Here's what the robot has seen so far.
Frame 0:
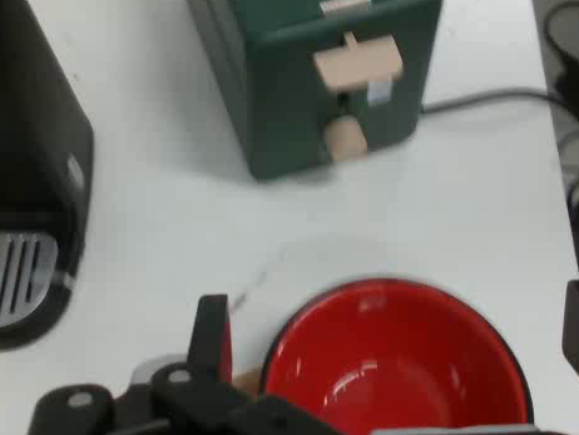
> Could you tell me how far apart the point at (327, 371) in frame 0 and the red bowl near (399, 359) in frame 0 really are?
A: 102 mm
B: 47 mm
B
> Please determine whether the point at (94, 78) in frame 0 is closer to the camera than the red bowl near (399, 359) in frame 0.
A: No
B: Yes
A
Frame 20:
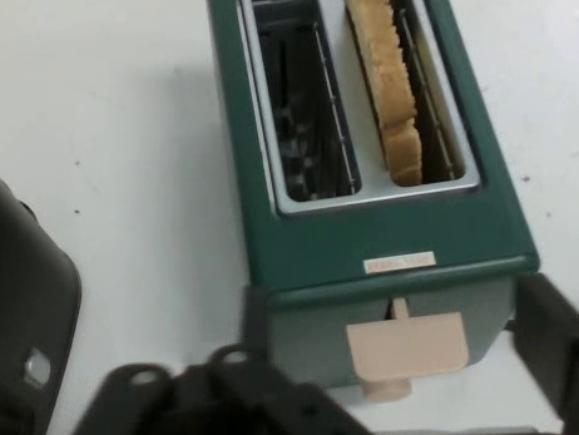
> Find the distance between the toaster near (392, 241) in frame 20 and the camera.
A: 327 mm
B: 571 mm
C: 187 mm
A
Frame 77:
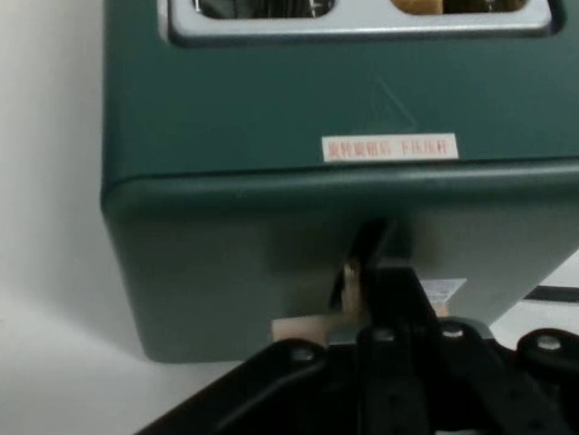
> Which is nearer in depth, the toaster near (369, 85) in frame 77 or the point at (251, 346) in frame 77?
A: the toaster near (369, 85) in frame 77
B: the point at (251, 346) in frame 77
A
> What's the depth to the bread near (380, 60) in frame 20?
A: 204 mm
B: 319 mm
B
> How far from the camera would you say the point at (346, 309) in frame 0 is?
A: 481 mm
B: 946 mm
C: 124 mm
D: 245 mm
A
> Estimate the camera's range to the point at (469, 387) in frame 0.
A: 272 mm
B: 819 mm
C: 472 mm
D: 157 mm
C
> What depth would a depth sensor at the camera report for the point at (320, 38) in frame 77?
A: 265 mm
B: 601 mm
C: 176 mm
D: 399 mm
C
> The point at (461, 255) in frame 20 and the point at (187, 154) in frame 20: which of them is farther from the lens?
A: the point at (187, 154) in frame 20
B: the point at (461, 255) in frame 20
A
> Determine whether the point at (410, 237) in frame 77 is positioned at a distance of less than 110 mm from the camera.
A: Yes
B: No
B
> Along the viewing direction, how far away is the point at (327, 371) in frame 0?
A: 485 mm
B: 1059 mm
A
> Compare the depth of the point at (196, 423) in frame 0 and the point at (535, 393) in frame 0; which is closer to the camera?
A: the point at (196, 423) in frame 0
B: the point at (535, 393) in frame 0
A
